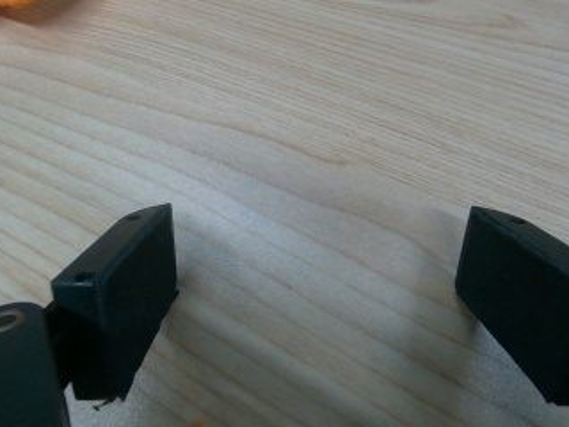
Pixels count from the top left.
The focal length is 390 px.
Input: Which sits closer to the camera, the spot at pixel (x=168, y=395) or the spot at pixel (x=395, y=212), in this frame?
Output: the spot at pixel (x=168, y=395)
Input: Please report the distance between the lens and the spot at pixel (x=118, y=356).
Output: roughly 2.5 inches
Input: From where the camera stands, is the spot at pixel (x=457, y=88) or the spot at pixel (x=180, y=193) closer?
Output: the spot at pixel (x=180, y=193)
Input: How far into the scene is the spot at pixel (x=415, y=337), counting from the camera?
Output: roughly 3.8 inches
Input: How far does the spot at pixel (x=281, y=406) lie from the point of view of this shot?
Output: roughly 3.5 inches
